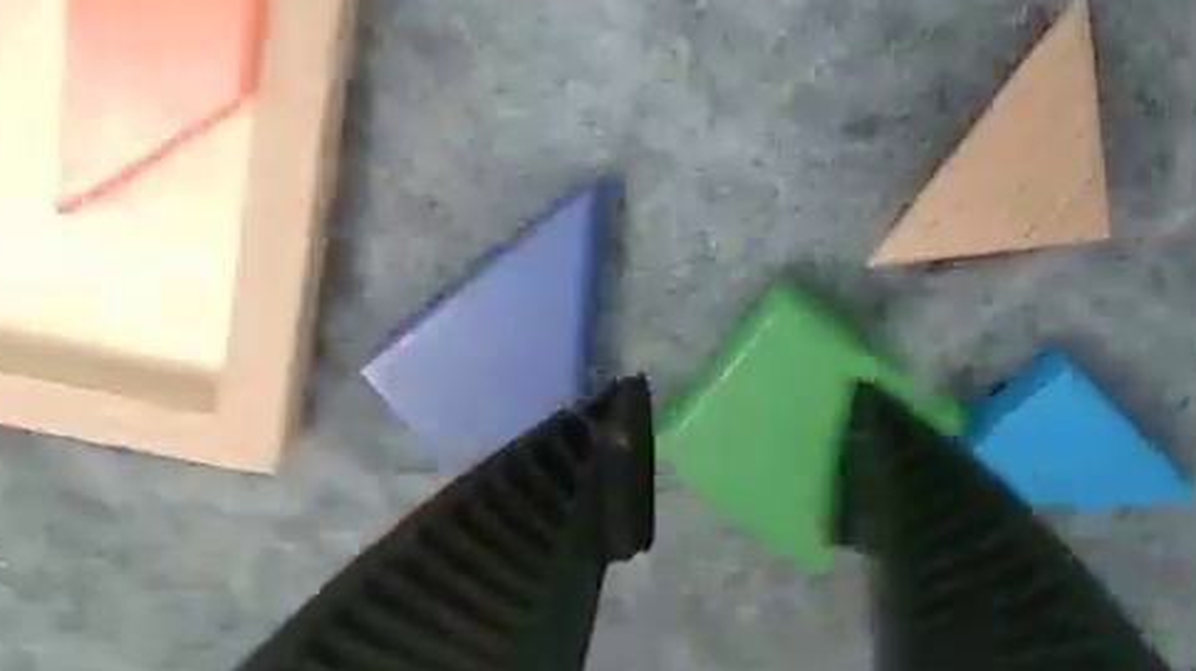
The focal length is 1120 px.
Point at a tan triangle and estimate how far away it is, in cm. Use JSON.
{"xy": [1014, 164], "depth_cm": 15.7}
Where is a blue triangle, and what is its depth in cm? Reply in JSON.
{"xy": [1075, 437], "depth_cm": 17.4}
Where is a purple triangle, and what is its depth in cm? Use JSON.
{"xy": [506, 340], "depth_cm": 16.8}
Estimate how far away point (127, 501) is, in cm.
18.7
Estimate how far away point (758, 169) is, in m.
0.168
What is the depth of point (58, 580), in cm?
19.3
